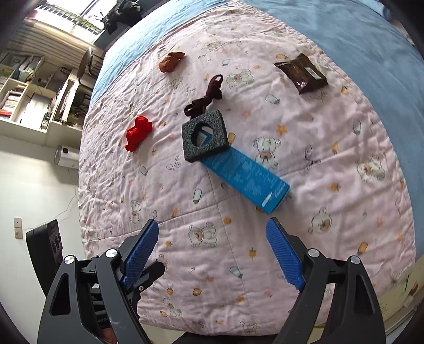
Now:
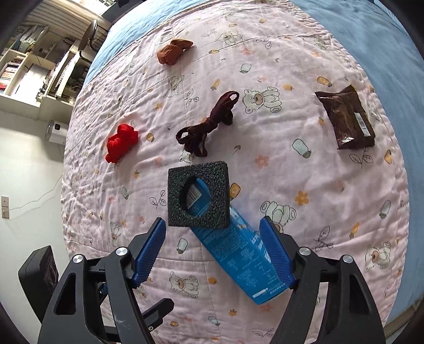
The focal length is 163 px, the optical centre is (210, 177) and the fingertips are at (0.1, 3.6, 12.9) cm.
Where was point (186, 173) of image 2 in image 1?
[194, 122]
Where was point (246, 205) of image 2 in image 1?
[241, 144]
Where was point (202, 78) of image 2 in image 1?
[196, 76]
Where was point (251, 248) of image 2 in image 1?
[249, 160]
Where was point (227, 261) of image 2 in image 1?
[233, 177]
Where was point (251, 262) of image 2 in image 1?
[251, 171]
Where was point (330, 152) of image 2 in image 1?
[293, 96]
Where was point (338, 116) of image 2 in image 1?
[293, 73]
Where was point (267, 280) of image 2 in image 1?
[269, 184]
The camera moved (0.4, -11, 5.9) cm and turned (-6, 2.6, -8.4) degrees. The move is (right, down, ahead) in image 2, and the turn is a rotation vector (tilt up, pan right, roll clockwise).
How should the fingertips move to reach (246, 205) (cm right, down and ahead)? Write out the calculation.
Same point in image 1: (241, 144)
Lens distortion: small
Corrected for the turn = (241, 144) rotated by (6, -2.6, 8.4) degrees = (240, 131)
Disparity in y = 131 − 205 = -74 px
Pixels from centre = 131 − 177 = -46 px
Depth = (focal length × move down − pixels from centre × move ahead) ÷ disparity = (163 × (-11) − (-46) × 5.9) ÷ (-74) = (-1793 − (-271.4)) ÷ (-74) = -1521.6 ÷ (-74) = 20.6 cm
Right of the camera = (x − centre x) × depth ÷ focal length = (246 − 210) × 20.6 ÷ 163 = 4.5 cm
Down from the camera = (y − centre y) × depth ÷ focal length = (205 − 177) × 20.6 ÷ 163 = 3.5 cm
From the fingertips = (right, down, depth) − fingertips = (4.5, 3.5, 20.6) − (0.1, 3.6, 12.9) = (4.4, -0.1, 7.7) cm
Between the fingers? no
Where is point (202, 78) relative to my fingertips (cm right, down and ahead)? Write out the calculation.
Same point in image 1: (196, 76)
Lens distortion: too large to triangulate
Estimated depth ≈ 25.5 cm
Right of the camera ≈ -1.6 cm
Down from the camera ≈ -17.9 cm
From the fingertips = (right, down, depth) − fingertips = (-1.6, -17.9, 25.5) − (0.1, 3.6, 12.9) = (-1.7, -21.5, 12.6) cm
Between the fingers? no
